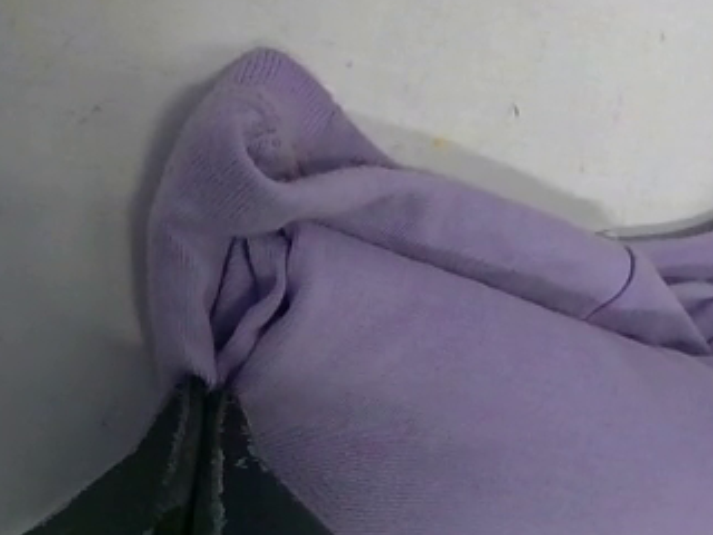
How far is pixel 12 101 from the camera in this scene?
0.120 metres

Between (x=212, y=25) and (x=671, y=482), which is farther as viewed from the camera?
(x=671, y=482)

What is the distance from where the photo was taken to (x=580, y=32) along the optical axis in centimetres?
19.6

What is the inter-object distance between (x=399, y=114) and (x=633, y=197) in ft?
0.295

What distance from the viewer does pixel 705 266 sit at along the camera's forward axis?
0.257 meters

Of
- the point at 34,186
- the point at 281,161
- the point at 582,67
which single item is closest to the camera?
the point at 34,186

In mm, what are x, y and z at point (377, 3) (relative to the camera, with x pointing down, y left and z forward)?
(-46, -3, 157)

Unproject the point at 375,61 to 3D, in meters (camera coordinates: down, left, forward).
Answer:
(-0.037, -0.003, 0.161)

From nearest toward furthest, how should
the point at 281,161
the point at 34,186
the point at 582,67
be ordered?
the point at 34,186 → the point at 281,161 → the point at 582,67

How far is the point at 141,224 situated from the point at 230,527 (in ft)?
0.226

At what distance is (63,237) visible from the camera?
0.434 ft

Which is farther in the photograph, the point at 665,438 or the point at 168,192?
the point at 665,438

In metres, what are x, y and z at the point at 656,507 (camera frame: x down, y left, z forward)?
(0.057, -0.071, 0.215)

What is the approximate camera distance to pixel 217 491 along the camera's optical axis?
95 millimetres

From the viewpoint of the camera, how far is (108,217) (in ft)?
0.447

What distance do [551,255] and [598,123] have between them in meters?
0.036

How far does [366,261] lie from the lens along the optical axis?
162mm

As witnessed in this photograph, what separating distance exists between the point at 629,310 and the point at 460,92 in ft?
0.260

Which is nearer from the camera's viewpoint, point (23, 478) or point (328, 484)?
point (23, 478)

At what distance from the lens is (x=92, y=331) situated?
14.2 centimetres

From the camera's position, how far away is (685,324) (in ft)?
0.786

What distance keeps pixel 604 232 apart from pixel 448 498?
0.289 ft

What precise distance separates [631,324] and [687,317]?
23 millimetres
